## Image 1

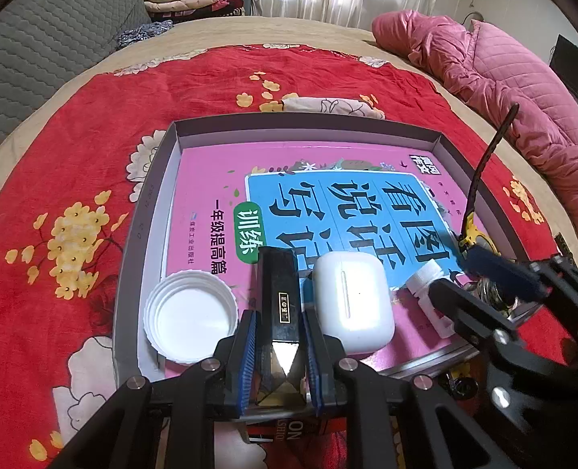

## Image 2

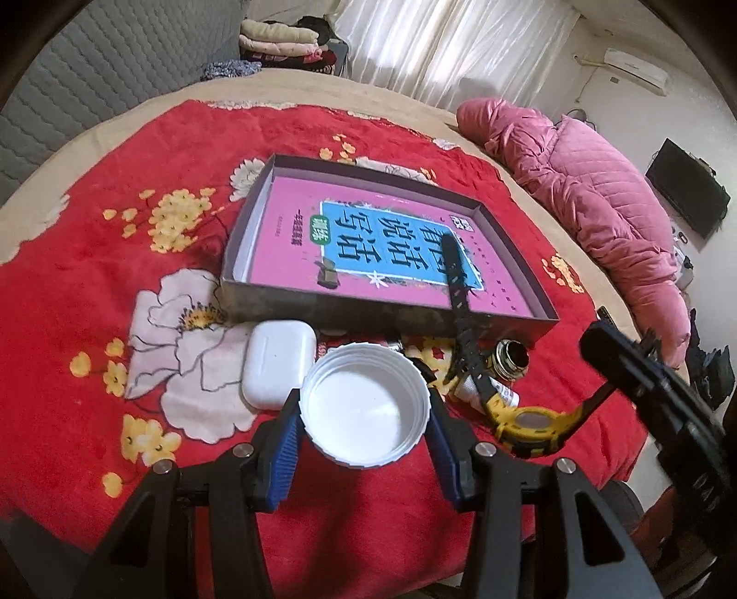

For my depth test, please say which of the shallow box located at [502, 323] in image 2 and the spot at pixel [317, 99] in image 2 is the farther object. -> The spot at pixel [317, 99] in image 2.
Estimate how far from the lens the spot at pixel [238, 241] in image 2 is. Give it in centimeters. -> Around 19.2 centimetres.
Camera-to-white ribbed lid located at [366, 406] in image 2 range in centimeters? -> Around 11.0 centimetres.
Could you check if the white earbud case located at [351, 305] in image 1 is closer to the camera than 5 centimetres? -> No.
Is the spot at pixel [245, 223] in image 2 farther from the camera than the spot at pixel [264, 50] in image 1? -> No.
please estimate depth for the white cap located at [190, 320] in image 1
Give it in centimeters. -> Around 11.8 centimetres.
